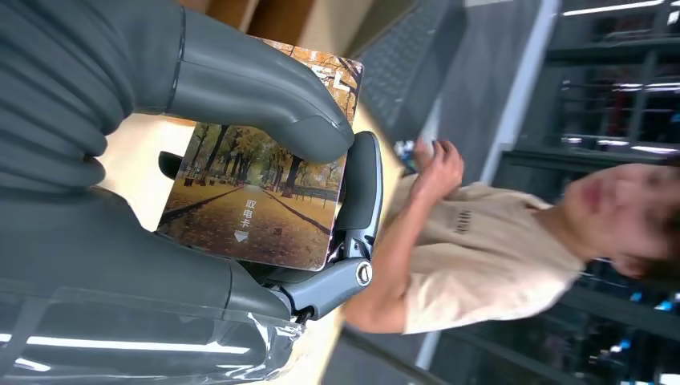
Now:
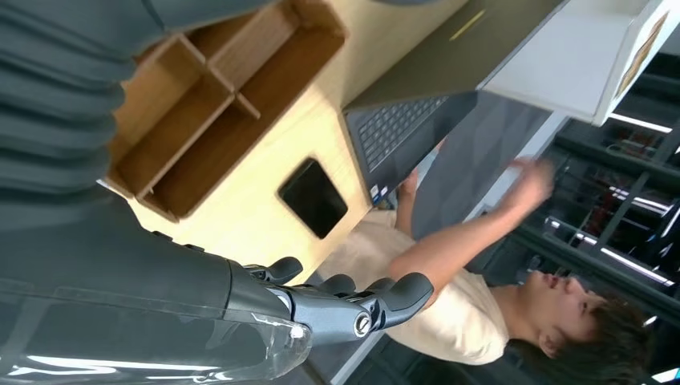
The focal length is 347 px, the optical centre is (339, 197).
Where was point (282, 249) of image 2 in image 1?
hidden
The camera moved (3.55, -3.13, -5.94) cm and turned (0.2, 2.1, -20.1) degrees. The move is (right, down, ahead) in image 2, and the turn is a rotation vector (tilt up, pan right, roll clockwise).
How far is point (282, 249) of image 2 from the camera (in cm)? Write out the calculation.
In image 1: hidden, so can't triangulate
Estimated depth ~ 54.9 cm
